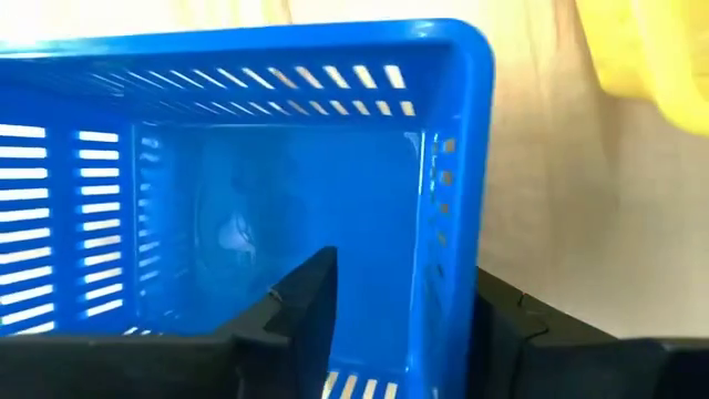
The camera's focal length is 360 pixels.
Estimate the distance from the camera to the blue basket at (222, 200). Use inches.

5.9 inches.

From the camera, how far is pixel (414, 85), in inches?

3.4 inches.

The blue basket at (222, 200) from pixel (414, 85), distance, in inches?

3.9 inches.

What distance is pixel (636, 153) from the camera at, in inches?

4.1 inches.

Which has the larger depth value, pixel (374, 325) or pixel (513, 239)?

Pixel (374, 325).

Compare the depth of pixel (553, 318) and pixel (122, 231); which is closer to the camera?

Pixel (553, 318).

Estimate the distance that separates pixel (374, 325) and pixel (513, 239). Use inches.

2.4 inches.

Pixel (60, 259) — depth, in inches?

5.5 inches.

